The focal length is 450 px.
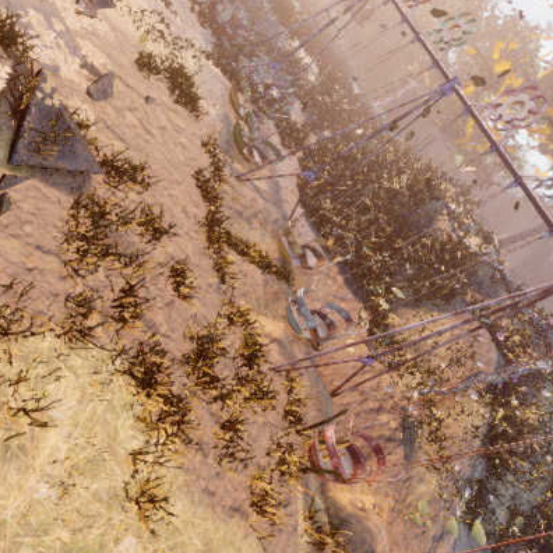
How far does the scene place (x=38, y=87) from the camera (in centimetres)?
673

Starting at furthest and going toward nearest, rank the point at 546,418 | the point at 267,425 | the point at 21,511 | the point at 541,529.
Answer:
1. the point at 546,418
2. the point at 541,529
3. the point at 267,425
4. the point at 21,511

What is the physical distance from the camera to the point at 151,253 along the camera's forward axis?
815 centimetres

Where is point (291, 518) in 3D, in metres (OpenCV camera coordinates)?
(0.22, 4.25, 8.17)

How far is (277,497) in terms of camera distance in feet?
26.5

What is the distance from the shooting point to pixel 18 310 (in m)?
5.41

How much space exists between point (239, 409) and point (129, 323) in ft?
9.47

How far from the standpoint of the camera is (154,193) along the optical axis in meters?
9.08

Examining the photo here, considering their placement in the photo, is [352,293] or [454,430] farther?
[352,293]

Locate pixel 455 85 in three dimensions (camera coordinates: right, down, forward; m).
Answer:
(4.57, -4.95, 11.67)

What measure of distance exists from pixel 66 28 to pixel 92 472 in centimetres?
845

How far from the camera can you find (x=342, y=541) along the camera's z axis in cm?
951

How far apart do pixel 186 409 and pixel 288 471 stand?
285 centimetres

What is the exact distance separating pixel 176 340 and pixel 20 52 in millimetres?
5590

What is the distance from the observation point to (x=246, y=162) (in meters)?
15.4

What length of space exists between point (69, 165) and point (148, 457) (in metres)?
4.76

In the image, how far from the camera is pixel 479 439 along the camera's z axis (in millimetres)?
15273

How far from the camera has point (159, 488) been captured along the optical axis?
20.1 feet

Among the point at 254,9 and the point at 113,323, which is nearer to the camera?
the point at 113,323

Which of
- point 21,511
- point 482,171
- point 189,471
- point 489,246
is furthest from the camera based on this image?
point 482,171

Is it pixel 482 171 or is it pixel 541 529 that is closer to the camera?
pixel 541 529

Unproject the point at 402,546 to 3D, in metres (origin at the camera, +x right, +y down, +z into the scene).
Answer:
(3.22, 6.99, 12.32)

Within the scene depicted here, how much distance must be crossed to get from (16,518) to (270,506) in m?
4.14
